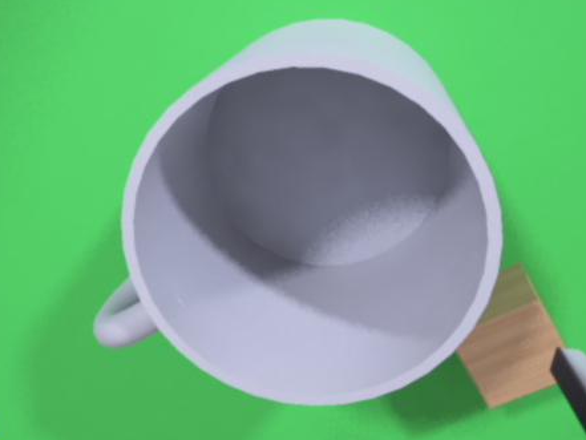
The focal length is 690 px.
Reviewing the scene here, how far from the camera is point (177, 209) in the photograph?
0.676 ft

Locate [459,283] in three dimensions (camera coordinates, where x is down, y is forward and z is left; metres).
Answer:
(0.016, 0.180, -0.042)

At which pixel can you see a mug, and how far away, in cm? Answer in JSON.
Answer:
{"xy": [308, 221], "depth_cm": 24.9}

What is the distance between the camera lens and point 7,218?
266 mm

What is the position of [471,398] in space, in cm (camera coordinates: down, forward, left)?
(6.9, 27.2, -6.8)

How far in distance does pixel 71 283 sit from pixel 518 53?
185 millimetres

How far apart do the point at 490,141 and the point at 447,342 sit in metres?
0.09

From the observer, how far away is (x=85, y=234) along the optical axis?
0.868ft

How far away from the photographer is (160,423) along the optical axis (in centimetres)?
29.3

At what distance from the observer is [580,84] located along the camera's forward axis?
22.8 centimetres

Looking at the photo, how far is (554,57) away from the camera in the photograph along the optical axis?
0.23 m

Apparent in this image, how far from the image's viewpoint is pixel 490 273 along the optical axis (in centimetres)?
16.2

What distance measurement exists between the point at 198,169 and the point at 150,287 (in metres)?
0.07

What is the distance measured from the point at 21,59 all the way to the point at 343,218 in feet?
0.42

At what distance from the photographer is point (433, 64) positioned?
0.23 metres

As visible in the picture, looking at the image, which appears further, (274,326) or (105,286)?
(105,286)

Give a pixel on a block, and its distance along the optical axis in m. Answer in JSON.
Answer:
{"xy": [510, 342], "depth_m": 0.228}
